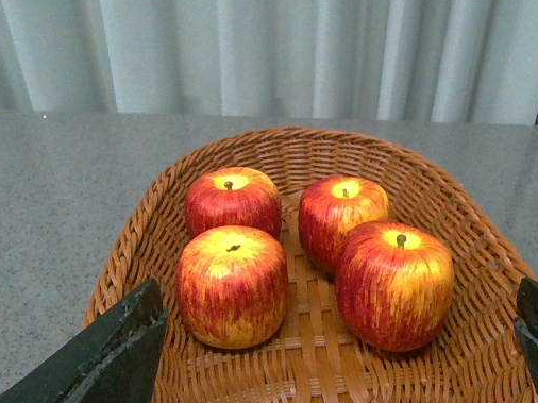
The apple basket at (314,385) sits 236 millimetres from the camera.
In gripper coordinates, the vertical delta from the gripper's pointing axis to the apple basket at (314,385) is 141 millimetres down.
